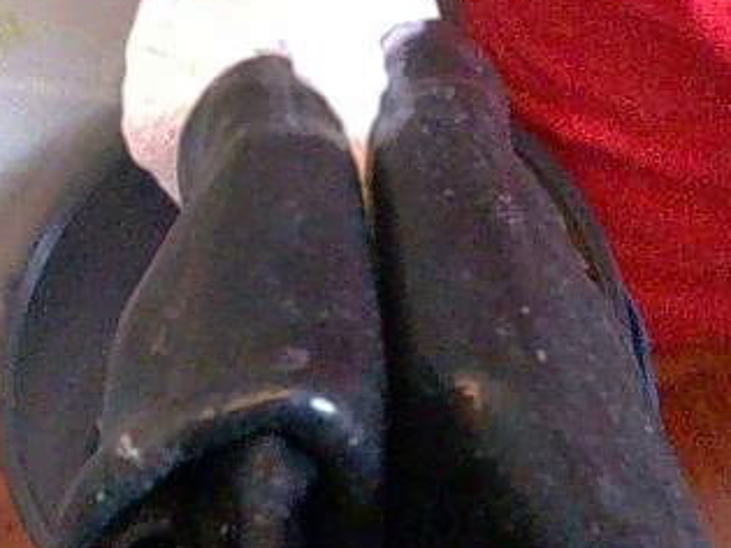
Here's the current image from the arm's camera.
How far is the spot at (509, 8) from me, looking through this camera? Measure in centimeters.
Looks like 40.6 cm.
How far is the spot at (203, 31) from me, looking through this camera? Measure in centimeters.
Looks like 9.7 cm.
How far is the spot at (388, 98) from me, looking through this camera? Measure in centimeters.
Looks like 8.1 cm.
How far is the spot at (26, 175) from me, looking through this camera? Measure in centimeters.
Looks like 53.5 cm.
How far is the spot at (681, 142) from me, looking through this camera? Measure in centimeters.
Looks like 45.5 cm.
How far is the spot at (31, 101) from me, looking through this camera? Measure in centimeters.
Looks like 48.2 cm.
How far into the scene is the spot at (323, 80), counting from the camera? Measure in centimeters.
That's 8.4 cm.
